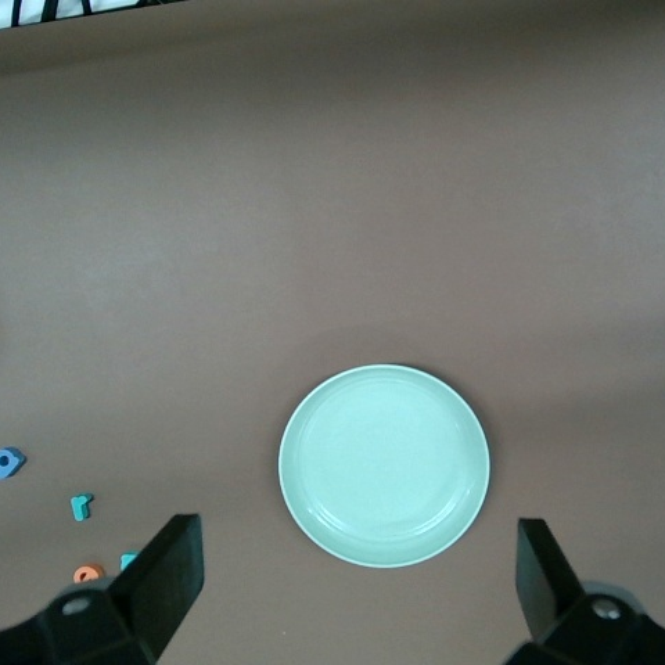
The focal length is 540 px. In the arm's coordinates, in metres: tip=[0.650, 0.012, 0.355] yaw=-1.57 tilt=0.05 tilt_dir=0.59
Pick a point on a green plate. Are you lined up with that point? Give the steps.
Green plate: pixel (383, 450)
Going straight down, the gripper lands at: (394, 371)
Gap right in the image ≈ -0.013 m
Gap up in the image ≈ -0.080 m
Image right, in the arm's axes = (cos(yaw), sin(yaw)) = (cos(-1.57), sin(-1.57)) = (0.001, -1.000)
Image up, in the arm's axes = (-sin(yaw), cos(yaw)) = (1.000, 0.001)
Move = gap right × image right + gap up × image up = -0.013 × (0.001, -1.000) + (-0.080) × (1.000, 0.001) = (-0.080, 0.013) m
New position = tip + move = (0.650, 0.012) + (-0.080, 0.013) = (0.570, 0.025) m
Distance to move = √((-0.080)² + 0.013²) = 0.081 m
Lined up (within 0.02 m)? 0.081 ≥ 0.02, so no
